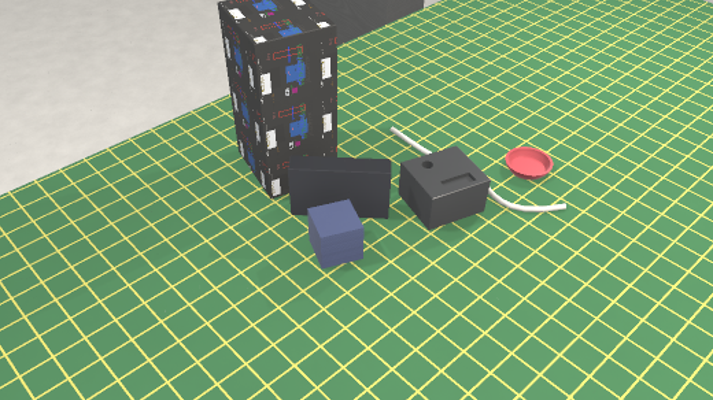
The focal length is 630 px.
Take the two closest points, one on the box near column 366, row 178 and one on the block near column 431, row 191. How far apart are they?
1.8 centimetres

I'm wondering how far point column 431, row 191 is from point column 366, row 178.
6.5 centimetres

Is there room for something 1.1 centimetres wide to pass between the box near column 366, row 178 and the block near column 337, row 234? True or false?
true

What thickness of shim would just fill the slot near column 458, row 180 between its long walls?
1.4 centimetres

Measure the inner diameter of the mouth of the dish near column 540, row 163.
4.7 centimetres

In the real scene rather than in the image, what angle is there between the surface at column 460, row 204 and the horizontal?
90 deg

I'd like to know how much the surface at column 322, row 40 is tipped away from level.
90 deg

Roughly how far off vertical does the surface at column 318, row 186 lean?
0 deg

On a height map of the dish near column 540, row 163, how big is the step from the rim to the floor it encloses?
0.9 centimetres

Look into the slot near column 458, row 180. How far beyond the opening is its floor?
0.4 centimetres

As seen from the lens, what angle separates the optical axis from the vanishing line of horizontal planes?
41 deg

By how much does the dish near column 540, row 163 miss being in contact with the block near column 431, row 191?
5.9 centimetres

